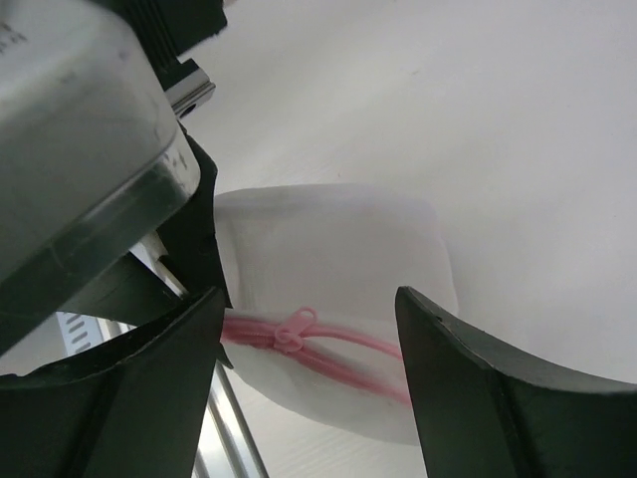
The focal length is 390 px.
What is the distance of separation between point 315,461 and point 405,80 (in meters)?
0.325

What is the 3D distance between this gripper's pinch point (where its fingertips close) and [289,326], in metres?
0.027

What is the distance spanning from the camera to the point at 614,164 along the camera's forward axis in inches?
11.36

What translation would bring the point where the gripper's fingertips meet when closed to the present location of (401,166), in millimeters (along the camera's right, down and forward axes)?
(74, -84, 181)

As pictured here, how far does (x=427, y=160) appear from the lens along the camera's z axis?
0.325m

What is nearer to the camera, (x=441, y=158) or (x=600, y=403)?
(x=600, y=403)

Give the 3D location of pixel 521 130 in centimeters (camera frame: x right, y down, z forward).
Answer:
(16.3, -9.0, 31.2)

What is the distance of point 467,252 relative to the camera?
299mm

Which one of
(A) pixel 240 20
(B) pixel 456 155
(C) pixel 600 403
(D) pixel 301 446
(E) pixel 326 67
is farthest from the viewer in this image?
(A) pixel 240 20

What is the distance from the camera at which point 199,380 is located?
0.118m

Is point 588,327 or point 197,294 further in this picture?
point 588,327

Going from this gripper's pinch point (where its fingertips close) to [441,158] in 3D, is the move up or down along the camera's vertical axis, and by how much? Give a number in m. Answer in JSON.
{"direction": "up", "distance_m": 0.089}

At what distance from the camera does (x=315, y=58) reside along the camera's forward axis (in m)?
0.379

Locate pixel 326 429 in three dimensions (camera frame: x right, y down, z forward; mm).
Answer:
(6, 141, 292)

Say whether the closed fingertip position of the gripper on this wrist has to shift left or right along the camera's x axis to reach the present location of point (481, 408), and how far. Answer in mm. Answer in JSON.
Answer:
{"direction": "right", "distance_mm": 35}

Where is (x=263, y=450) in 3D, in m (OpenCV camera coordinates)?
(-0.043, 0.161, 0.299)

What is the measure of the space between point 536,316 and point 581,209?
0.285 ft

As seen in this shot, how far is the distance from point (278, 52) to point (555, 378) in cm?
39.7

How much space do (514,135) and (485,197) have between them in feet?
0.189

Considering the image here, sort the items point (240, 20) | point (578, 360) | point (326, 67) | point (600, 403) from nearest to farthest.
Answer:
point (600, 403)
point (578, 360)
point (326, 67)
point (240, 20)

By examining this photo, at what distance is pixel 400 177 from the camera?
1.075 ft

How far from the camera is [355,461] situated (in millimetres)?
282

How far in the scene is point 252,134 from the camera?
0.374 metres

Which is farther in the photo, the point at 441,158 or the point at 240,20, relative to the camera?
the point at 240,20

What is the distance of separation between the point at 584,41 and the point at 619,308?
0.217 m

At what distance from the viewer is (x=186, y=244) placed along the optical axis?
0.126m

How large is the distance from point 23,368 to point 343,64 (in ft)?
1.381
